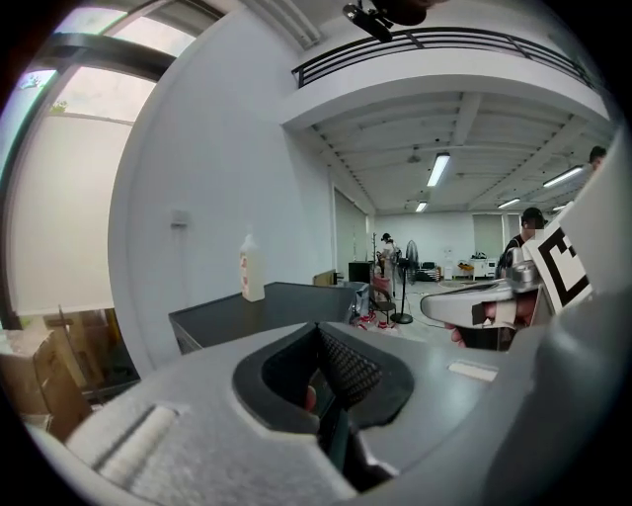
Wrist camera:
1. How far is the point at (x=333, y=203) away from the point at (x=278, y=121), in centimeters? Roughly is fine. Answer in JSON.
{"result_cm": 138}
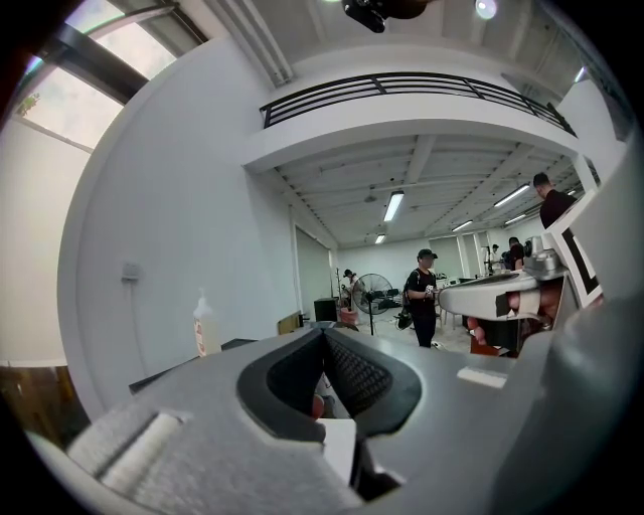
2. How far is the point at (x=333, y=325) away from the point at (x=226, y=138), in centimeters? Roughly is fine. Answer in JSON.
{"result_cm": 246}
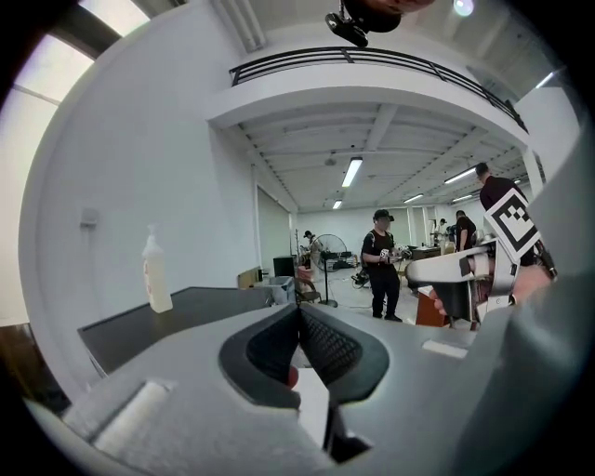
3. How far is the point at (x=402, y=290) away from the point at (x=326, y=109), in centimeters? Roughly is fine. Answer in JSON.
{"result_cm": 376}
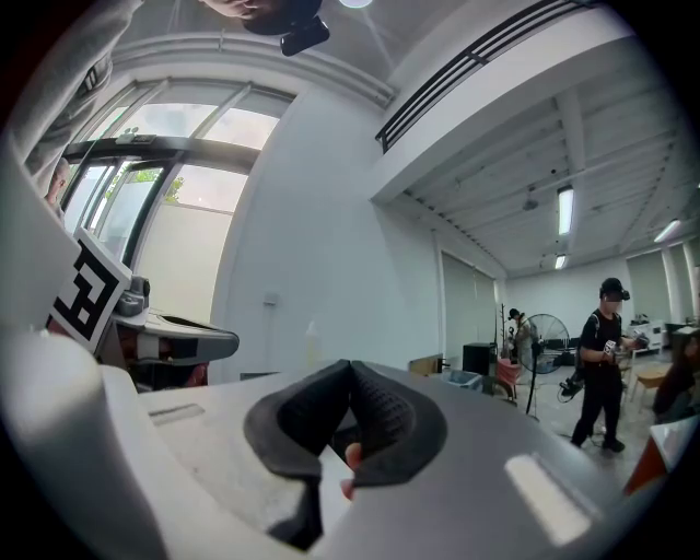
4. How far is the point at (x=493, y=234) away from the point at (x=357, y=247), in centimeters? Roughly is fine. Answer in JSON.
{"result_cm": 279}
